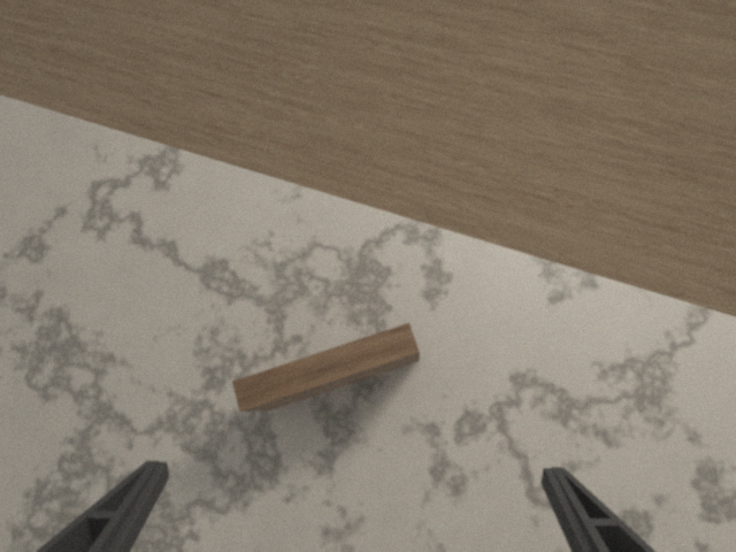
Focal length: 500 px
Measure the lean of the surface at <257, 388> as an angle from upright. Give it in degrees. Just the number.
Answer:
90
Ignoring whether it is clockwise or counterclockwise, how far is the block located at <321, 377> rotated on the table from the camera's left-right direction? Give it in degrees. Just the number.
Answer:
18
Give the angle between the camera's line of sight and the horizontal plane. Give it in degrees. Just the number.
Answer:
75
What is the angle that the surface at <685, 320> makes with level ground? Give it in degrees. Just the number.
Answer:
0
